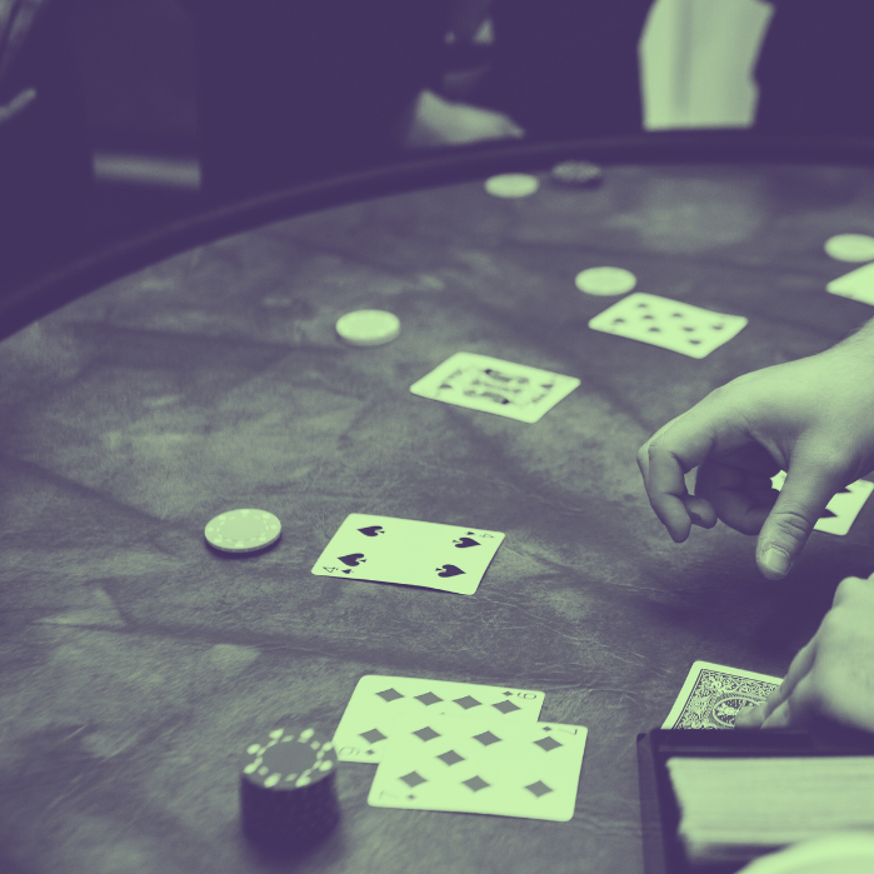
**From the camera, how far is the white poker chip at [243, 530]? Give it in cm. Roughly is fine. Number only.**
84

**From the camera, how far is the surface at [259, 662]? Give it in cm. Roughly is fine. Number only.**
75

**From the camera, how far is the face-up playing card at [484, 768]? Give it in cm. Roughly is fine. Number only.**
70

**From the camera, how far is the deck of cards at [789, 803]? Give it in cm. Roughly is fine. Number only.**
58

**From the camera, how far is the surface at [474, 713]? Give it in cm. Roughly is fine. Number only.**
73

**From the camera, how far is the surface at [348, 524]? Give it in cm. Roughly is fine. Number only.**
86

